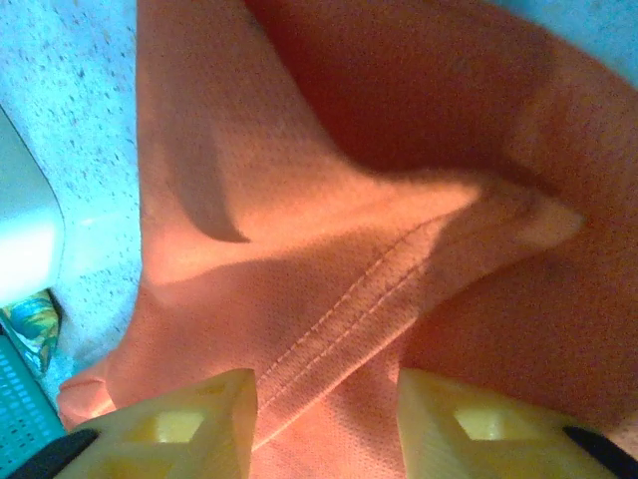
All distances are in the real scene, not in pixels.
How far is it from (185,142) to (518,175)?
8.7 cm

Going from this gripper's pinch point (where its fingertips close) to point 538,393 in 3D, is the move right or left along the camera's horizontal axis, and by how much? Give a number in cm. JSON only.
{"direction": "right", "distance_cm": 4.0}

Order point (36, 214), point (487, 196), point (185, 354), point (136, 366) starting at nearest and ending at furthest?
point (487, 196), point (185, 354), point (136, 366), point (36, 214)

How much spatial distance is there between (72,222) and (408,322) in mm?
204

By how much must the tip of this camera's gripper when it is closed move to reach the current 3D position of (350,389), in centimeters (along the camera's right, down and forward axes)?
(0.7, 0.4, 1.0)

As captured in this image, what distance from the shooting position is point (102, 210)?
18.1cm

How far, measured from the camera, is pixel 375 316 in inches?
3.48

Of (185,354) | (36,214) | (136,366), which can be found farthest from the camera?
(36,214)

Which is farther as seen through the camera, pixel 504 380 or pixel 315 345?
pixel 315 345

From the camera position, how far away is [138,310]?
0.17 meters

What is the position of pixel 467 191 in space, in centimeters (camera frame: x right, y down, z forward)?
(2.6, -0.9, 7.0)

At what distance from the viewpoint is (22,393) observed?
1.765ft

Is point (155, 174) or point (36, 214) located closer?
point (155, 174)

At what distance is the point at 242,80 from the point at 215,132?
0.61 inches

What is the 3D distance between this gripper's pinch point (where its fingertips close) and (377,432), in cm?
2.2

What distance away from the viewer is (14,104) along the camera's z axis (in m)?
0.20

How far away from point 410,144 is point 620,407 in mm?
59

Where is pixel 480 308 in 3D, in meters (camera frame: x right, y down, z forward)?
(0.032, 0.013, 0.076)

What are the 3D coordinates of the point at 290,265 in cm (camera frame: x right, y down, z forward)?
(-0.8, 0.6, 10.4)

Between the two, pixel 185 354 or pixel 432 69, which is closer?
pixel 432 69

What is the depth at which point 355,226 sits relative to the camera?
0.286 feet

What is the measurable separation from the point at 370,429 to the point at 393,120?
7.8 cm

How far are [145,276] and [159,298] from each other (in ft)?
0.03

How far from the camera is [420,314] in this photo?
0.08 meters

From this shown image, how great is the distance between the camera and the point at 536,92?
0.204 ft

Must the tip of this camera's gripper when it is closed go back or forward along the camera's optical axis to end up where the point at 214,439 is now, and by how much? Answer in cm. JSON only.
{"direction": "back", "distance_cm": 3.1}

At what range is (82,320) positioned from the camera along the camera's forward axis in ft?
0.90
